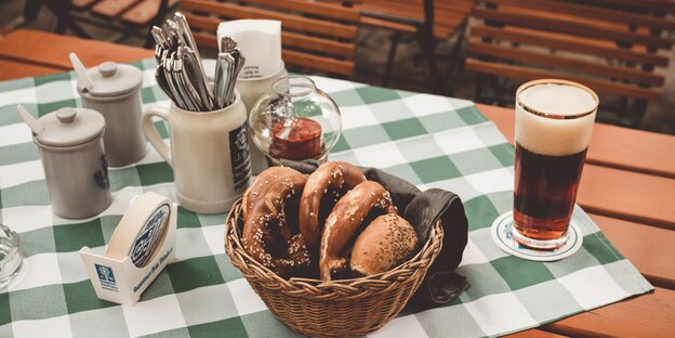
Q: Which is bigger in real life, the tall beer glass at pixel (550, 157) or the round beer coaster at pixel (530, 254)?
A: The tall beer glass
Q: What's the actual width across the ceramic lidded pot at pixel (75, 161)?
A: About 0.08m
Q: how long the ceramic lidded pot at pixel (75, 161) is?
A: About 0.13m
Q: Is the tall beer glass at pixel (550, 157)'s width bigger than 0.1m?
A: Nope
